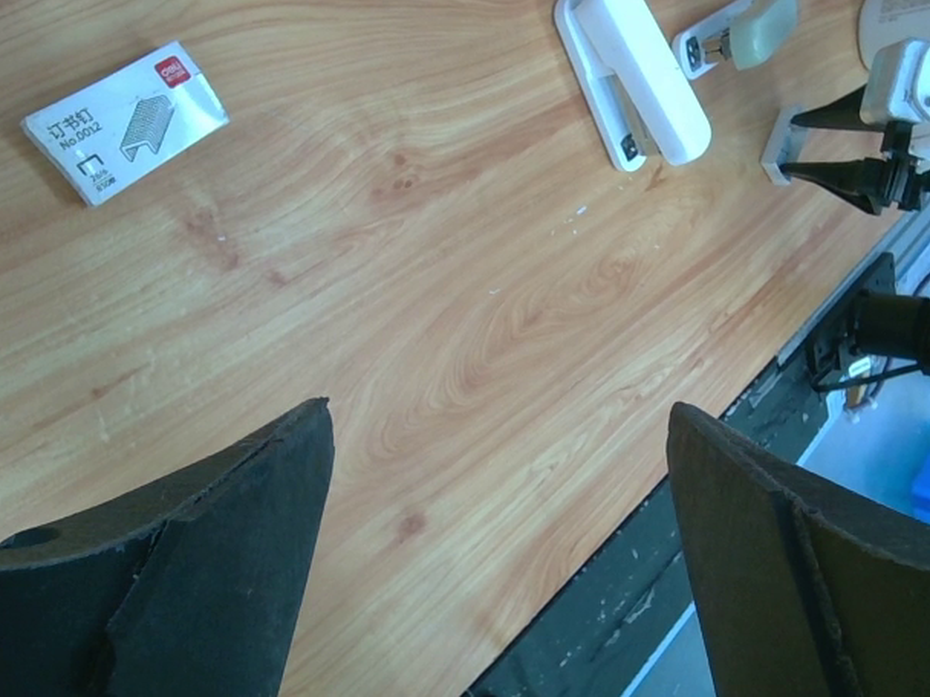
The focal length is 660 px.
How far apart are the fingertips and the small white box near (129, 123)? That's about 0.16 m.
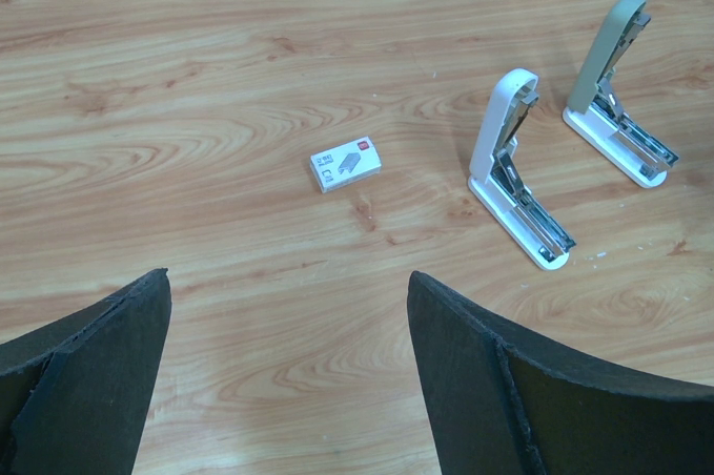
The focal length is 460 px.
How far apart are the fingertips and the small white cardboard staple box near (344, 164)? That's about 0.25 m.
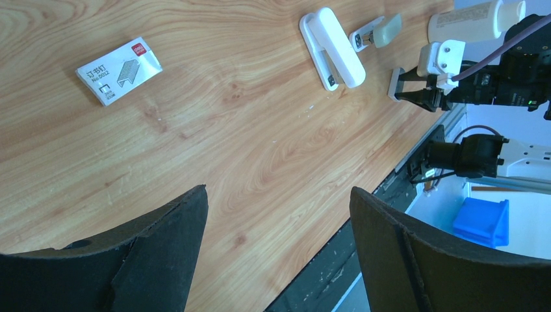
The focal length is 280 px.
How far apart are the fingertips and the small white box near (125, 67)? That's about 0.16 m.
